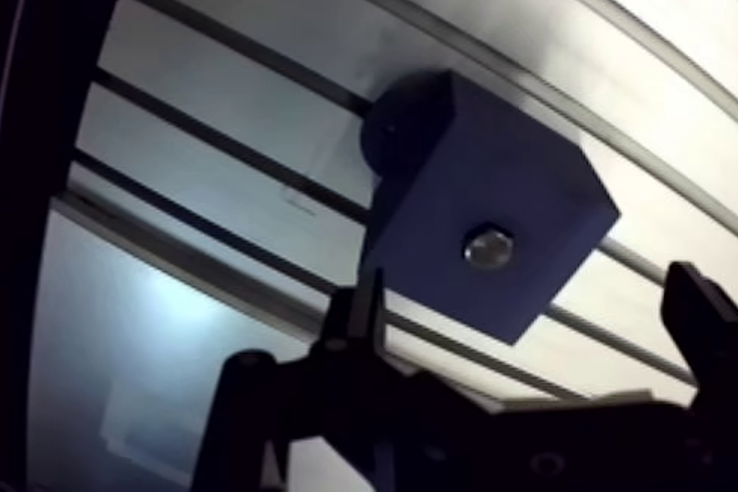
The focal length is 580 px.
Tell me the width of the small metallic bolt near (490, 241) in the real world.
1.9 centimeters.
